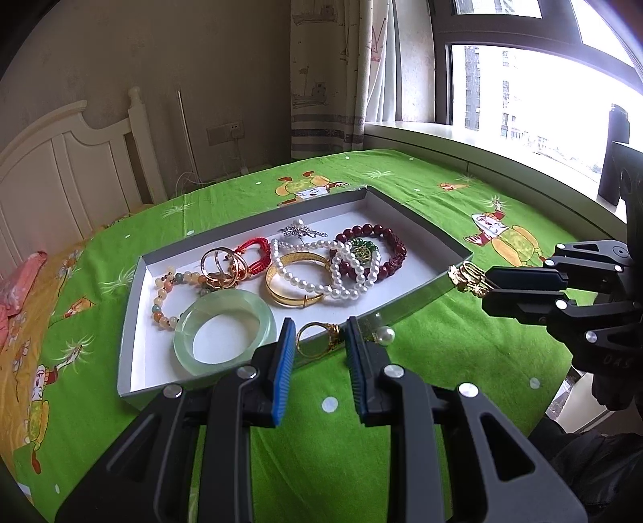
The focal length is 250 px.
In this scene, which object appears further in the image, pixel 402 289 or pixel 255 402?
pixel 402 289

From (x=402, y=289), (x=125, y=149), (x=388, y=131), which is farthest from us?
(x=125, y=149)

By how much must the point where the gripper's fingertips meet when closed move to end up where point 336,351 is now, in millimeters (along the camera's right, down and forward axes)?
(11, 24, 32)

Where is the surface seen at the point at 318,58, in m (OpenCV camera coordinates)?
(-0.008, -0.769, 0.685)

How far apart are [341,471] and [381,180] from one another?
41.9 centimetres

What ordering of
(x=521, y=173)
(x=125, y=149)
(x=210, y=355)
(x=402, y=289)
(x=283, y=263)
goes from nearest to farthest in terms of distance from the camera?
(x=210, y=355)
(x=402, y=289)
(x=283, y=263)
(x=521, y=173)
(x=125, y=149)

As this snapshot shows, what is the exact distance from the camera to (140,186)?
875mm

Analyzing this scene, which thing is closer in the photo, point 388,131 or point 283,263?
point 283,263

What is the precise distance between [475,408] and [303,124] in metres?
0.996

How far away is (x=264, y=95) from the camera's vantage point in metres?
0.953

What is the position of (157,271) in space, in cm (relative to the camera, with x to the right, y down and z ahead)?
(-18.3, 0.7, 23.6)

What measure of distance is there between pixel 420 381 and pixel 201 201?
45.7 cm

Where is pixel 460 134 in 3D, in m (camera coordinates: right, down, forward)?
(0.404, -0.377, 0.560)

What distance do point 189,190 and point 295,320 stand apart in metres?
1.037

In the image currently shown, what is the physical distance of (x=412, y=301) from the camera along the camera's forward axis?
16.9cm

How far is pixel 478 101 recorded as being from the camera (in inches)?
28.18

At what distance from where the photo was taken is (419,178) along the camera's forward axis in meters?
0.414

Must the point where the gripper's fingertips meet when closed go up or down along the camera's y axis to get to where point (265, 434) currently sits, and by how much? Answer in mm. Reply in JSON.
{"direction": "down", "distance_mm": 65}

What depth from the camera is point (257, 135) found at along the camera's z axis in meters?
1.050

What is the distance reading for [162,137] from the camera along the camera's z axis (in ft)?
2.730

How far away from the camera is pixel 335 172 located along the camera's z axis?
1.511ft

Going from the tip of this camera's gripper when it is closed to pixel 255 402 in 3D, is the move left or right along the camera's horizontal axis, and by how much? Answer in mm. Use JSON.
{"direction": "left", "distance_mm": 20}

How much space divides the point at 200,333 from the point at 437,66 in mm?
1157

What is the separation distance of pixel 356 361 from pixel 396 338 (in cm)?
9.2

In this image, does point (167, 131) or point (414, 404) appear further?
point (167, 131)

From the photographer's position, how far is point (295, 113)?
84.8 cm

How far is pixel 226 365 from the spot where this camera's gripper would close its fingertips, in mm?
63
